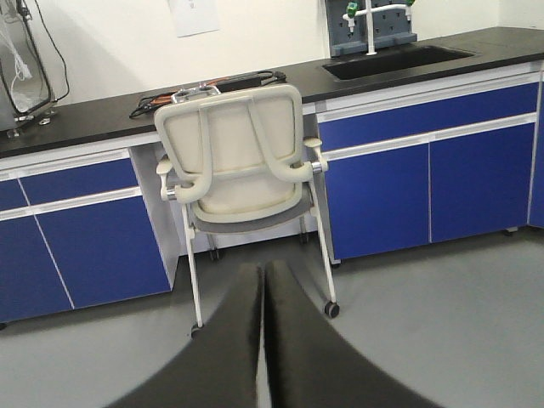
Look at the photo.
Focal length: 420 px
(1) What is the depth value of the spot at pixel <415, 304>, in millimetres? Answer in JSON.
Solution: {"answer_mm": 1469}
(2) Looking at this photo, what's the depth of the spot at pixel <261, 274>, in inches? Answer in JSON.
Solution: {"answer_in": 4.2}
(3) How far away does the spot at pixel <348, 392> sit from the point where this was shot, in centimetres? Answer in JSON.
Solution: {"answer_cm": 6.1}
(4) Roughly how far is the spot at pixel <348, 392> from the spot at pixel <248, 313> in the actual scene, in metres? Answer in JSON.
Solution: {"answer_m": 0.031}
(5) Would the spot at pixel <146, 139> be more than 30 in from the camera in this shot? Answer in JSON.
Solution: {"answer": true}
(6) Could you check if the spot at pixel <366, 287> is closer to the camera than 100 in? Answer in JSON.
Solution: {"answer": true}
